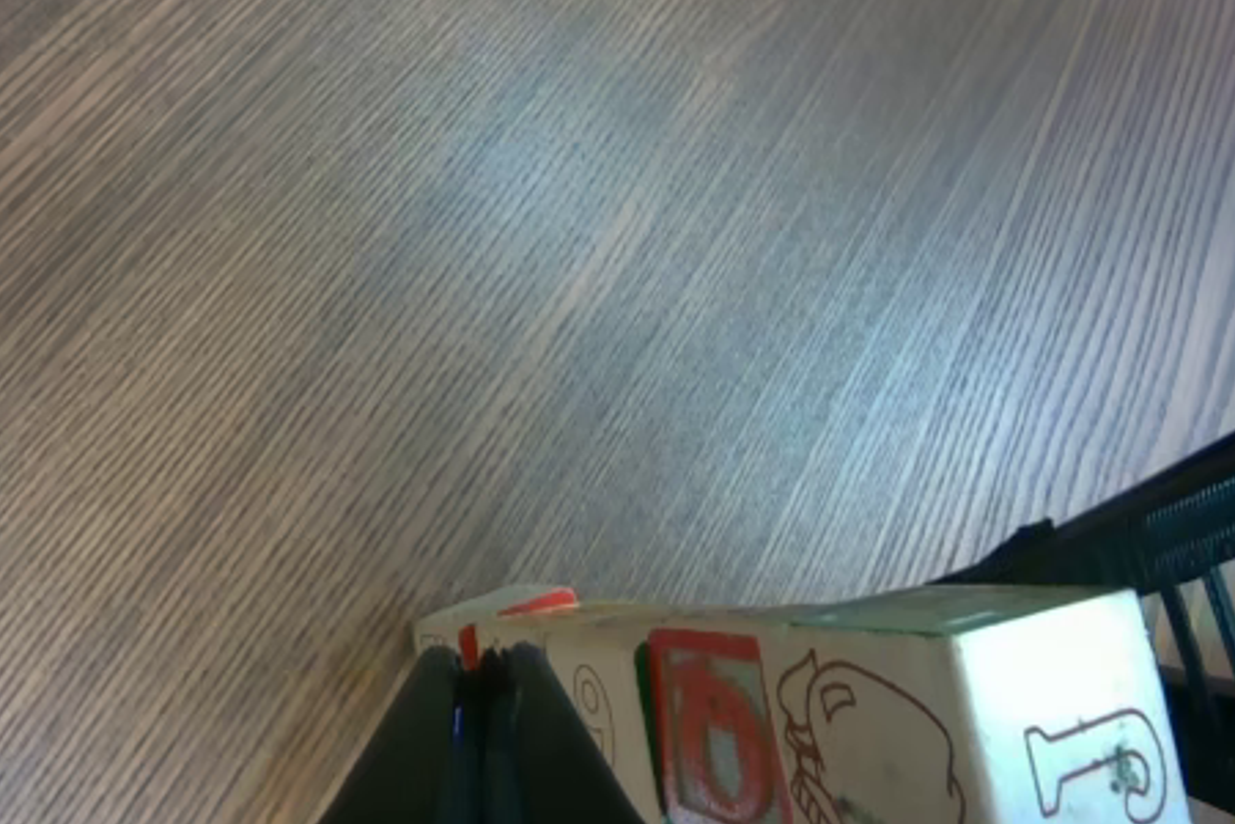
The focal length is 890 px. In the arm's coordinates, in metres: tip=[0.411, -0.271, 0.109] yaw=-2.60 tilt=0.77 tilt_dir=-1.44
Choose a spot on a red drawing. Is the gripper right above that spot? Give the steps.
Red drawing: pixel (879, 797)
Where the gripper would land: (292, 634)
Offset right in the picture ≈ 0.040 m
Offset up in the picture ≈ -0.010 m
Picture right, in the arm's axes = (cos(yaw), sin(yaw)) = (cos(-2.60), sin(-2.60)) = (-0.857, -0.516)
Picture up, in the arm's axes = (-sin(yaw), cos(yaw)) = (0.516, -0.857)
Move = offset right * picture right + offset up * picture up = 0.040 * (-0.857, -0.516) + (-0.010) * (0.516, -0.857) = (-0.039, -0.012) m
Target = tip + move = (0.411, -0.271) + (-0.039, -0.012) = (0.372, -0.283) m
Length of the move = sqrt((-0.039)^2 + (-0.012)^2) = 0.041 m
Lined up (within 0.02 m)? 0.041 >= 0.02, so no
